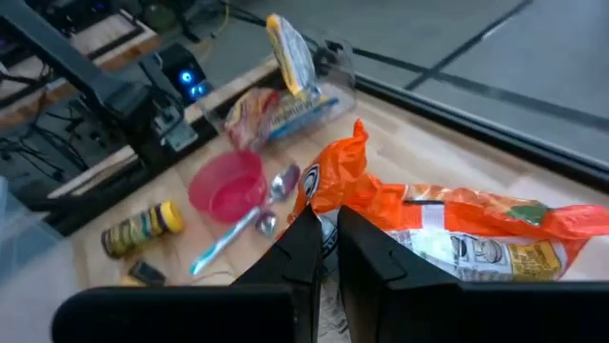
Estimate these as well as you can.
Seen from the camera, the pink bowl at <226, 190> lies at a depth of 47.8 cm.
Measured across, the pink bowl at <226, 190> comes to 11.6 cm.
